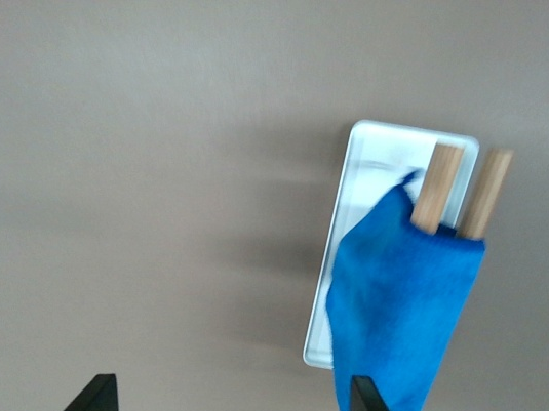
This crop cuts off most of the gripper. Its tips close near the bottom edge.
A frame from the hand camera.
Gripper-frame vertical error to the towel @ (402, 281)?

The gripper should go 3.7 cm up.

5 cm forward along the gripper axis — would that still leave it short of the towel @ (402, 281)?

yes

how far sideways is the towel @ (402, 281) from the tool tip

It's 9.7 cm to the right.

